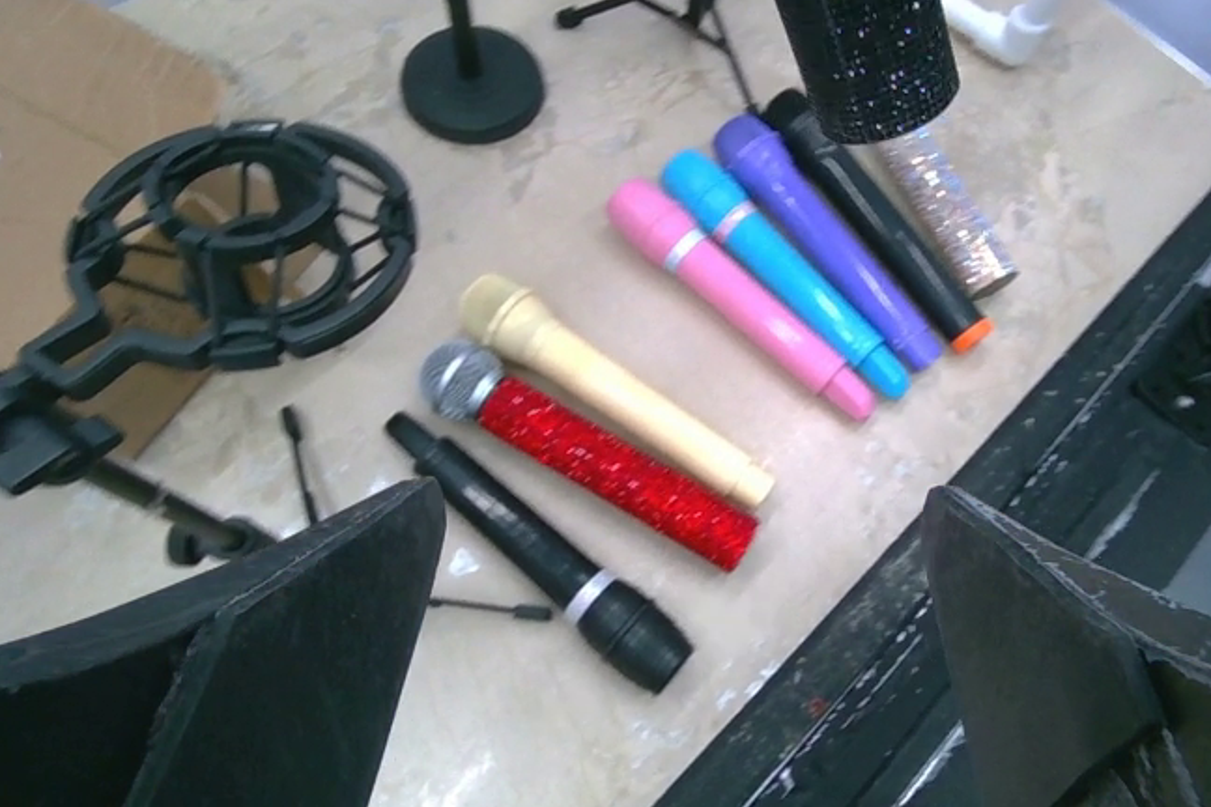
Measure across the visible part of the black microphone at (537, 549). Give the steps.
Physical size ~ 23.3 cm
Endpoints: (391, 417), (675, 673)
Apparent size = sqrt((675 - 391)**2 + (673 - 417)**2) = 382 px
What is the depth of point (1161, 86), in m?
0.739
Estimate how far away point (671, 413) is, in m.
0.513
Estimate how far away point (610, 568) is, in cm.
50.2
